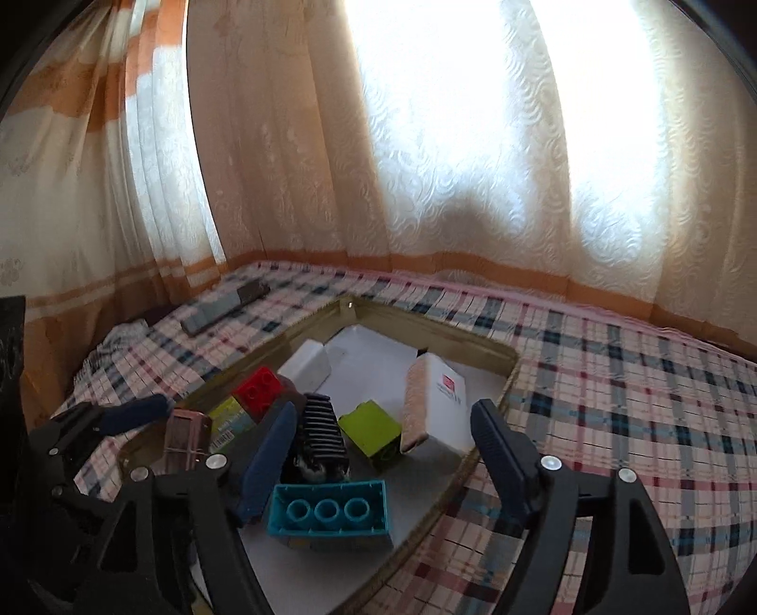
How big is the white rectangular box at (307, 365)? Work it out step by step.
Physical size ≈ 3.7 cm
Opposite edges: (293, 353), (324, 380)
Size in pixels = sqrt((324 - 293)^2 + (380 - 353)^2) = 41 px
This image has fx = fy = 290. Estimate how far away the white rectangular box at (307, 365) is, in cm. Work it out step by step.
Distance = focal length * physical size / size in pixels = 290 * 3.7 / 41 = 26.2 cm
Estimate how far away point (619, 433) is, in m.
0.17
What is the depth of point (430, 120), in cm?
30.6
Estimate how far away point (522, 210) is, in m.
0.32
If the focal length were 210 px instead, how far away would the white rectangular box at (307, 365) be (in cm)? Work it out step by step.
Distance = focal length * physical size / size in pixels = 210 * 3.7 / 41 = 19.0 cm
